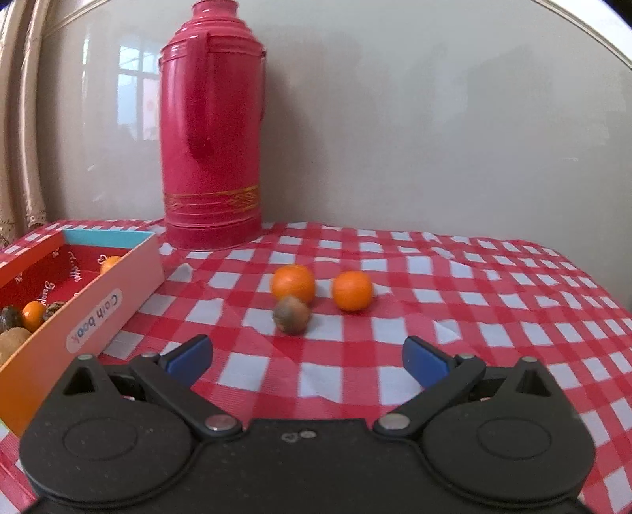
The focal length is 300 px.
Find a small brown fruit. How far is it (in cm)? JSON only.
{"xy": [290, 314], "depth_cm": 22.1}
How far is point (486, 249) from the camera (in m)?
0.420
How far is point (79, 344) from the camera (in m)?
0.163
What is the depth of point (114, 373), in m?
0.074
